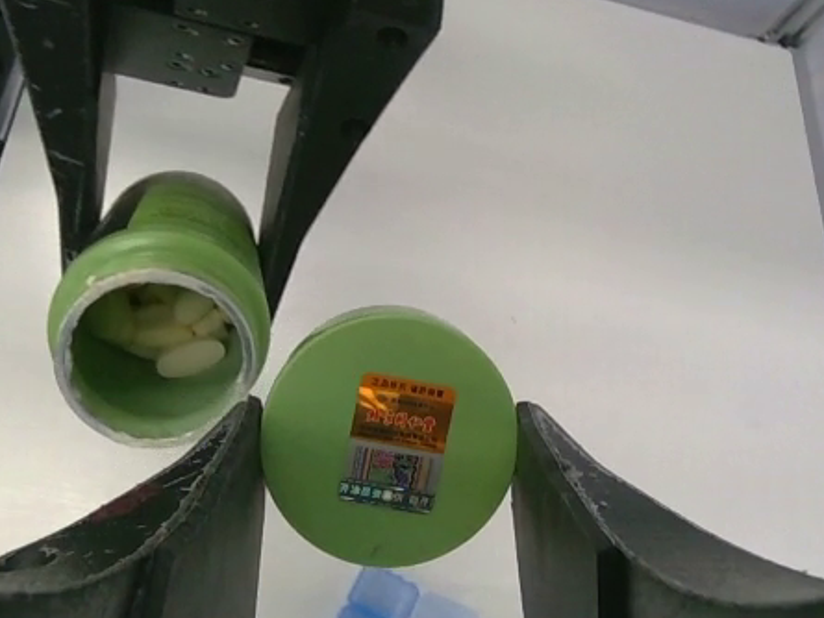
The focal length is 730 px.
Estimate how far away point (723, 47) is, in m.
0.751
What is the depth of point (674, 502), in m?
0.542
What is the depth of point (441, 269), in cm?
56.2
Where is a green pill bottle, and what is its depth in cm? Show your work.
Pixel: (158, 311)
Edges: (82, 253), (255, 377)
Size in pixels = sqrt((255 - 82)**2 + (377 - 253)**2) = 213 px
Actual size ~ 4.6 cm
Distance = focal length * actual size / size in pixels = 730 * 4.6 / 213 = 15.8 cm
